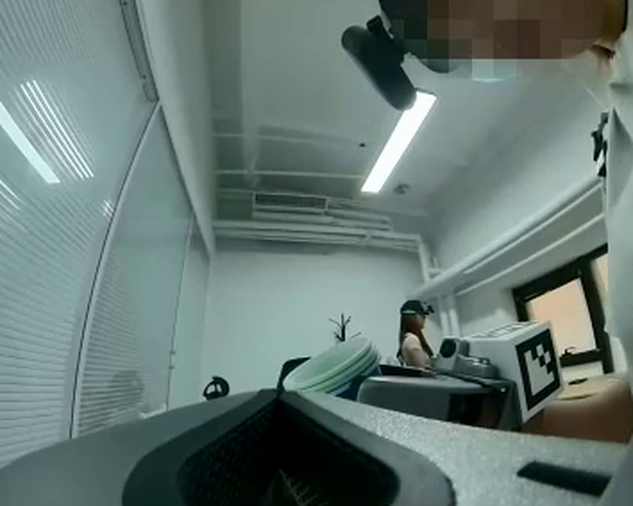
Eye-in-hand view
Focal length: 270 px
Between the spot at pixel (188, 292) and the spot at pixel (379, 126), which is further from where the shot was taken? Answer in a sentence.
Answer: Of the spot at pixel (379, 126) and the spot at pixel (188, 292), the one sitting further away is the spot at pixel (379, 126).
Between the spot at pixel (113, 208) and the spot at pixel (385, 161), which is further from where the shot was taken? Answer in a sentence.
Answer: Of the spot at pixel (385, 161) and the spot at pixel (113, 208), the one sitting further away is the spot at pixel (385, 161).
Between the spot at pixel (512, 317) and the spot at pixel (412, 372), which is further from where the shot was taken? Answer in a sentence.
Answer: Of the spot at pixel (412, 372) and the spot at pixel (512, 317), the one sitting further away is the spot at pixel (512, 317).
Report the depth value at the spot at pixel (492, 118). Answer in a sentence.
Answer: From where the picture was taken, the spot at pixel (492, 118) is about 8.5 feet away.
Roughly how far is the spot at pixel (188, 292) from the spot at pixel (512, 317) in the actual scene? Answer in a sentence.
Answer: Taking depth into account, the spot at pixel (188, 292) and the spot at pixel (512, 317) are 11.6 feet apart.
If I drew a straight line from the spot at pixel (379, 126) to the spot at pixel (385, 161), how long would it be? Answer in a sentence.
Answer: The estimated distance from the spot at pixel (385, 161) to the spot at pixel (379, 126) is 2.0 feet.
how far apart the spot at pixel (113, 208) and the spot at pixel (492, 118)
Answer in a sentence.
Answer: The distance from the spot at pixel (113, 208) to the spot at pixel (492, 118) is 11.4 feet.
